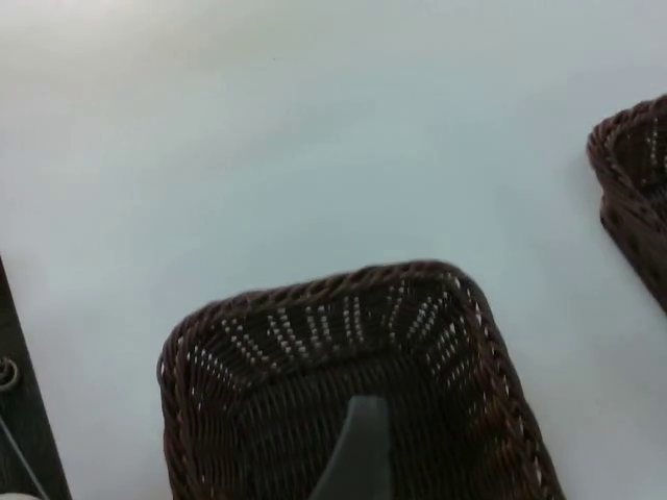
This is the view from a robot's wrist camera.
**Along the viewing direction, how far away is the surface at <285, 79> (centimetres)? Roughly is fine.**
54 cm.

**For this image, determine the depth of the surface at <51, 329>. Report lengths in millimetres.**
429 mm.

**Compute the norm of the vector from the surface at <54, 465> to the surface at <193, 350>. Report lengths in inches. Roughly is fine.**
5 in.

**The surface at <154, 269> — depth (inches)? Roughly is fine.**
18 in.

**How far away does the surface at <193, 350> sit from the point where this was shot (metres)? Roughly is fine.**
0.36 m.

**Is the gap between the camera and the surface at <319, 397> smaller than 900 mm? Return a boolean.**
True

